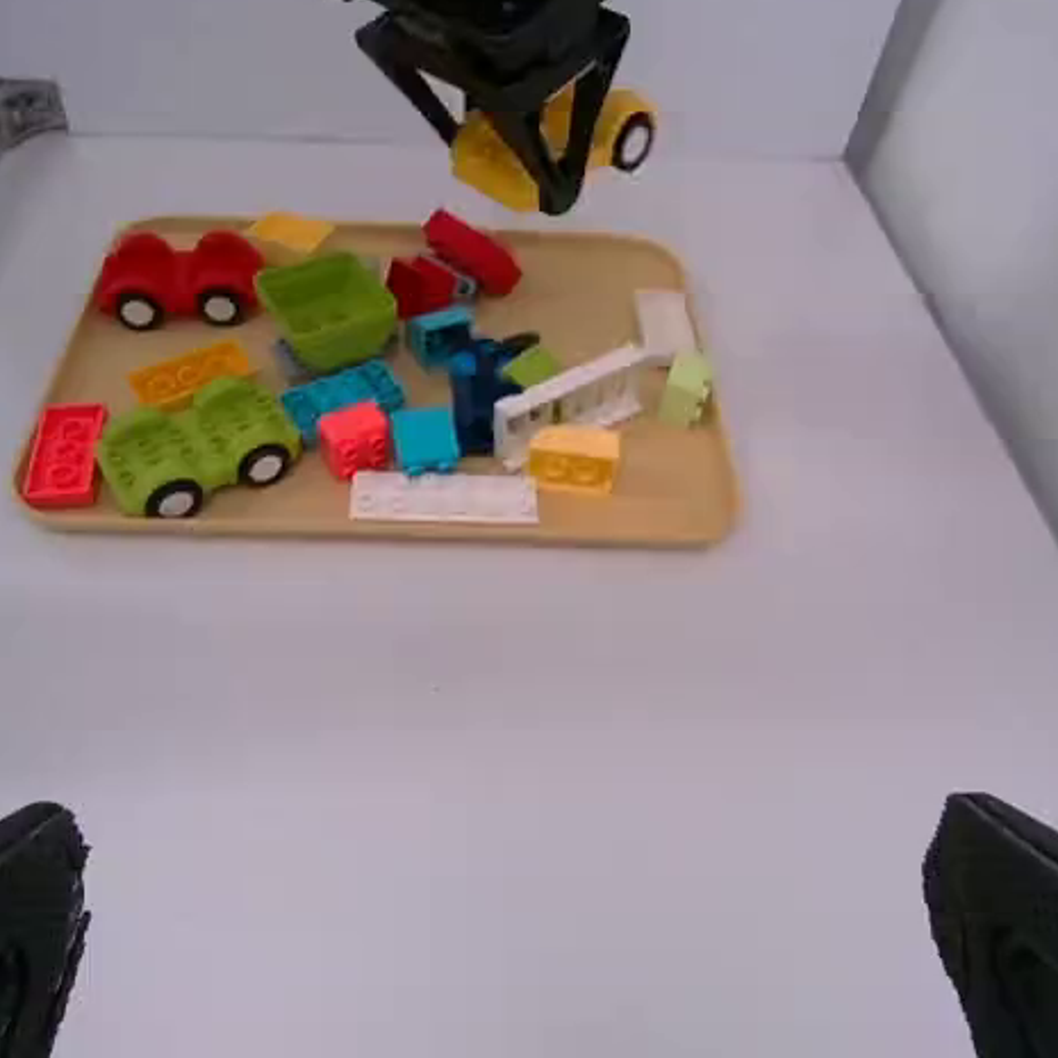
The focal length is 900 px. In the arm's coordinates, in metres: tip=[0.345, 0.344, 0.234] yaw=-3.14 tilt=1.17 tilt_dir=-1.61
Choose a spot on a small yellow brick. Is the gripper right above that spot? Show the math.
Small yellow brick: at (574, 458)
Where the gripper would land: below the picture
Offset right in the picture ≈ 0.054 m
Offset up in the picture ≈ 0.297 m
Picture right, in the arm's axes = (cos(yaw), sin(yaw)) = (cos(-3.14), sin(-3.14)) = (-1.000, -0.002)
Picture up, in the arm's axes = (-sin(yaw), cos(yaw)) = (0.002, -1.000)
Move = offset right × picture right + offset up × picture up = 0.054 × (-1.000, -0.002) + 0.297 × (0.002, -1.000) = (-0.053, -0.297) m
New position = tip + move = (0.345, 0.344) + (-0.053, -0.297) = (0.292, 0.047) m
Length of the move = √((-0.053)² + (-0.297)²) = 0.302 m
Lined up (within 0.02 m)? 0.302 ≥ 0.02, so no
